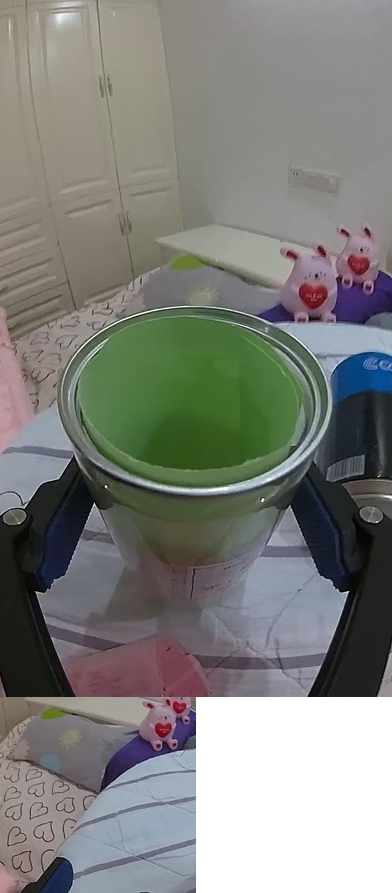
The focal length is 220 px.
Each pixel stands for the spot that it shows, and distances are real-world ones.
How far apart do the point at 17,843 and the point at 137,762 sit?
1.680ft

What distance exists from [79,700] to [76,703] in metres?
0.060

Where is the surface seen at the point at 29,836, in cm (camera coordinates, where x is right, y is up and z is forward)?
(-25.9, -14.8, 78.9)

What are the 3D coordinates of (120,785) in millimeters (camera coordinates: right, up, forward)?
(33, 14, 329)

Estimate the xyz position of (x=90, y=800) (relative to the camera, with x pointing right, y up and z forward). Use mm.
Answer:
(-32, -24, 902)

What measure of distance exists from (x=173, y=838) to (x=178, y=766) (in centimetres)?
15.3

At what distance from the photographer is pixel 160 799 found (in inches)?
11.79

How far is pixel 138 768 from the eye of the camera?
36.0 centimetres

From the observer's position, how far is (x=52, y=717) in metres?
1.123

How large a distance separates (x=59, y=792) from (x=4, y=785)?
29.0 centimetres

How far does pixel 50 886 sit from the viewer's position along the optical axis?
9.5 centimetres

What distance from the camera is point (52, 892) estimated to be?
96 millimetres

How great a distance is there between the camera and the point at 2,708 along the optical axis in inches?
61.00

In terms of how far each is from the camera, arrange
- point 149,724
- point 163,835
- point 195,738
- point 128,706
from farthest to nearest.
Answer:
point 128,706 > point 195,738 > point 149,724 > point 163,835

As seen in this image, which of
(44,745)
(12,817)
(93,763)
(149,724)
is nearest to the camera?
(149,724)

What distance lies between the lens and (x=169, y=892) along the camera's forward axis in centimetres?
20.0

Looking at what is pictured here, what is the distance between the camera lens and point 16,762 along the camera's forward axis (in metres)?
1.120

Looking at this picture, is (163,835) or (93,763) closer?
(163,835)

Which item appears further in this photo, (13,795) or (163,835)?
(13,795)

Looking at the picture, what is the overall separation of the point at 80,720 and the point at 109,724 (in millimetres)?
151

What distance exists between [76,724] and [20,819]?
0.514 m

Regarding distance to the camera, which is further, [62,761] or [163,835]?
[62,761]

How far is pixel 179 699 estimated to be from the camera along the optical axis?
77.6 cm
